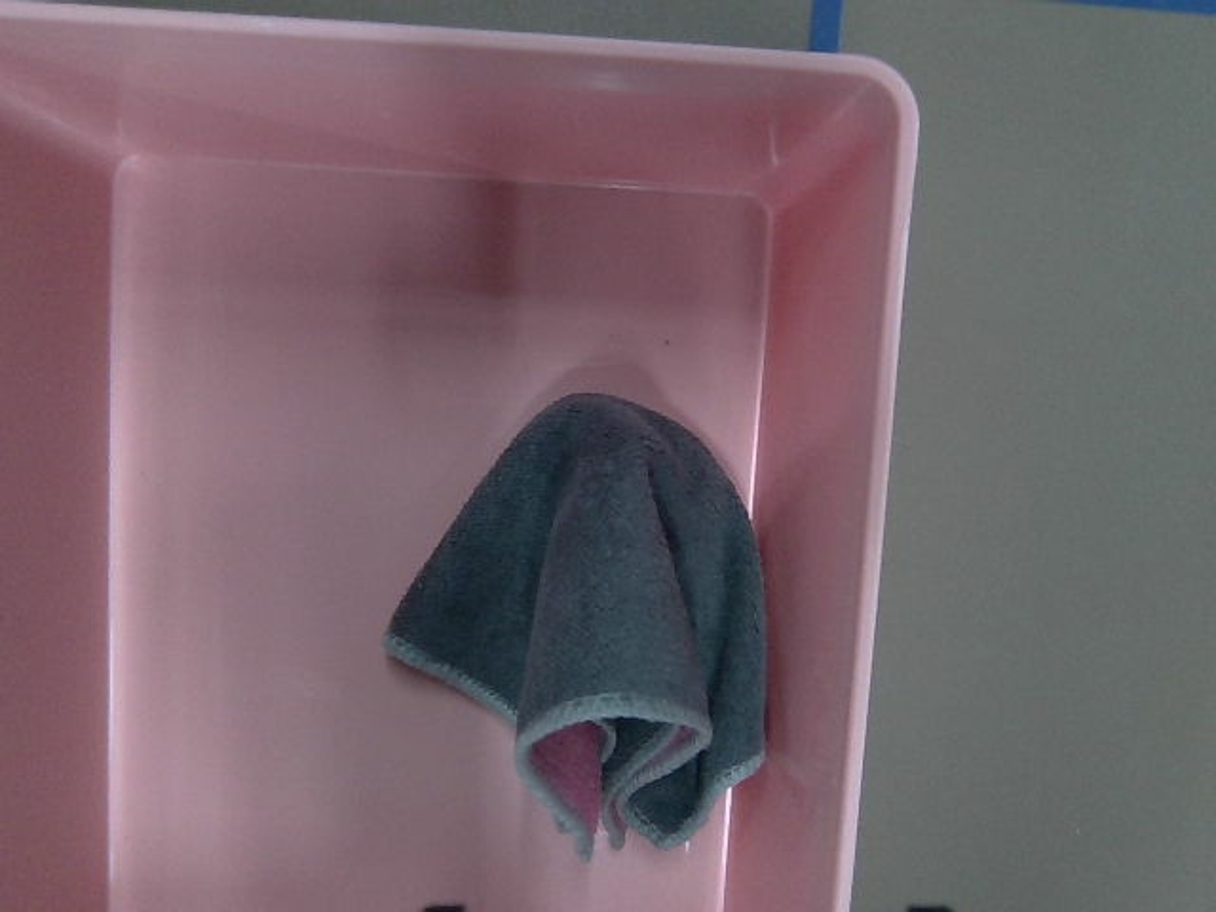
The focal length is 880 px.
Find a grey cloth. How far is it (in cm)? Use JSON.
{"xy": [589, 597], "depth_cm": 24.0}
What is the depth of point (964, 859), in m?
0.329
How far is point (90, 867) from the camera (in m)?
0.303
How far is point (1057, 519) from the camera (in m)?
0.318
